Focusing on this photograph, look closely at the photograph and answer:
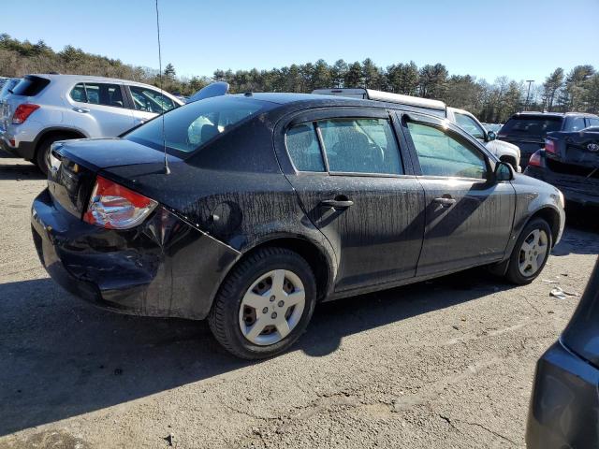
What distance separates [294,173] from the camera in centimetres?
305

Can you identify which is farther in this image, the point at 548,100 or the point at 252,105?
the point at 548,100

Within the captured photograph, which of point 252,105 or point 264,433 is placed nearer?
point 264,433

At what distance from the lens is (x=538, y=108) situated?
58.8 meters

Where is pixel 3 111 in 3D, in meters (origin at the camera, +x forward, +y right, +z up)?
(8.09, -5.07, 1.93)

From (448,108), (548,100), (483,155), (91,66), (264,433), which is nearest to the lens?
(264,433)

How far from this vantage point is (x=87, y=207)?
2.67m

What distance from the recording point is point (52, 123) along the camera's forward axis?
7988 millimetres

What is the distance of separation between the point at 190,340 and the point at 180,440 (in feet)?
3.23

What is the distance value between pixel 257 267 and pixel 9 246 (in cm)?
328

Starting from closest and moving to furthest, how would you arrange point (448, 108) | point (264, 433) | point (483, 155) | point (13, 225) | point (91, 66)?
point (264, 433) < point (483, 155) < point (13, 225) < point (448, 108) < point (91, 66)

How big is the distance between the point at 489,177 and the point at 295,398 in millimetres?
2675

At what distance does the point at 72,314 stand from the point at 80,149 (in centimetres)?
126

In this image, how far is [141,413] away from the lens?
2520mm

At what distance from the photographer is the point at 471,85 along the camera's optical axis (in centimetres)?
6375

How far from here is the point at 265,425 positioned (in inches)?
98.7

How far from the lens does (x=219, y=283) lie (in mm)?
2764

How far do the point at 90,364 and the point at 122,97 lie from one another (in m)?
6.98

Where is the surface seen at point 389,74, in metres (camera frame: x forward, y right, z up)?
(54.72, 10.45, 17.38)

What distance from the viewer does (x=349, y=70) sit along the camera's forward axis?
56.0 m

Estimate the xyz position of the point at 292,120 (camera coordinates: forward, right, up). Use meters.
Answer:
(3.16, -0.05, 0.70)

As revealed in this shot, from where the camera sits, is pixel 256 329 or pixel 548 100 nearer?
pixel 256 329

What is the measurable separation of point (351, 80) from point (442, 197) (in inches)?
2062
